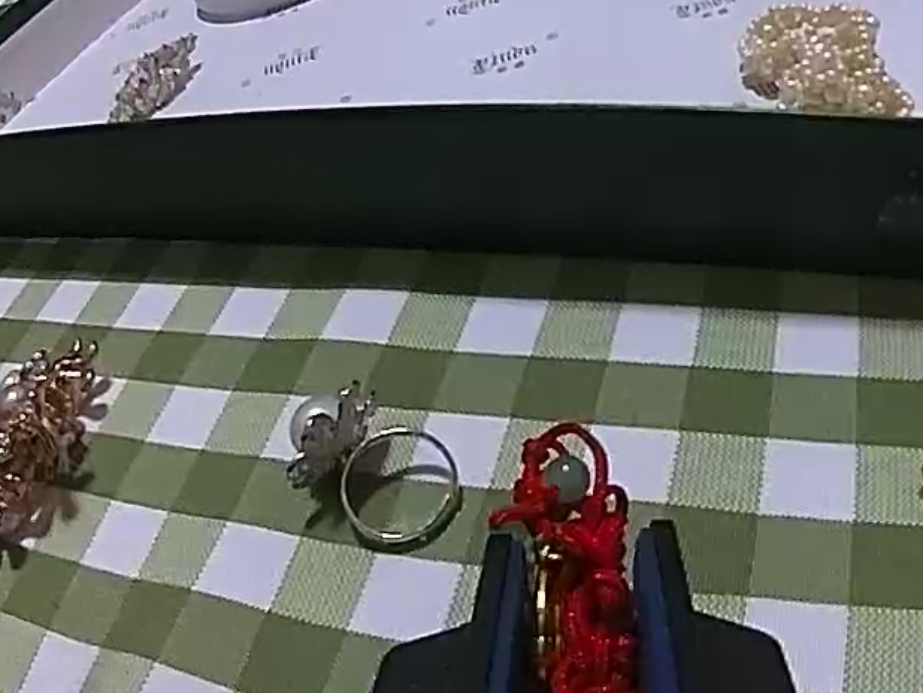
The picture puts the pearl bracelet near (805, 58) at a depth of 20 centimeters.
